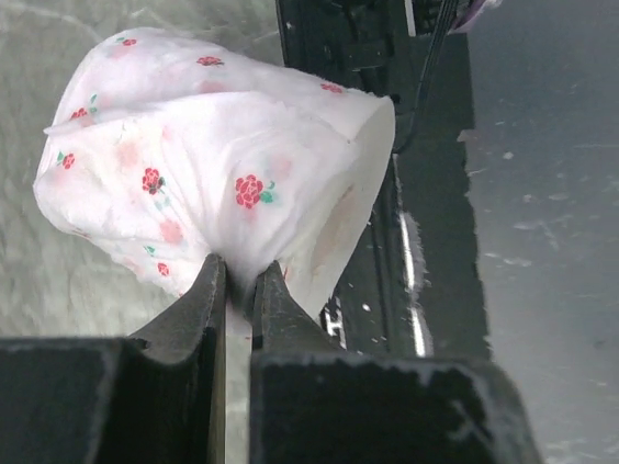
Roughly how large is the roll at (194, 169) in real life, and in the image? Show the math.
True size ≈ 13.2 cm
Endpoints: (51, 126), (367, 223)
Apparent size = sqrt((367 - 51)^2 + (223 - 126)^2) = 331 px
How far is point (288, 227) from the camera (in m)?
0.126
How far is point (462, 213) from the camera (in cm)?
29.8
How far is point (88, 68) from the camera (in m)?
0.163
